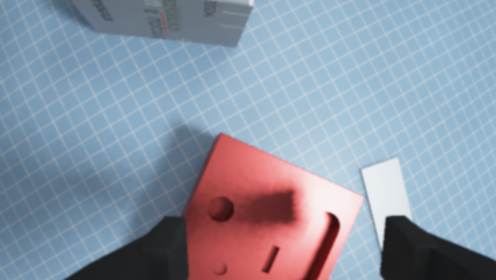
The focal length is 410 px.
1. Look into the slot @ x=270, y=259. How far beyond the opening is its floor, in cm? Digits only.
0.6
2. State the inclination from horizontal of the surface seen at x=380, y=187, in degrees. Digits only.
0
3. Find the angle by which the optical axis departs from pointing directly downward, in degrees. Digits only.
7
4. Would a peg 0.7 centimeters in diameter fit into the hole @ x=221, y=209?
Yes
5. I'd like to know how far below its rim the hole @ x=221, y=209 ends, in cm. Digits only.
1.4
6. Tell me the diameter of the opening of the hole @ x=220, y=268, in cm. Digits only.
0.8
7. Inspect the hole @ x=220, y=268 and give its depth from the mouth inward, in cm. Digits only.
0.3
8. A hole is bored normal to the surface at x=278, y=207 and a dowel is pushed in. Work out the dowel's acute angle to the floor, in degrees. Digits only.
90
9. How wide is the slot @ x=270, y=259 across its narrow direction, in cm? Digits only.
0.5
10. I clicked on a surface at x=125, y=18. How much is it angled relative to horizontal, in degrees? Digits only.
90
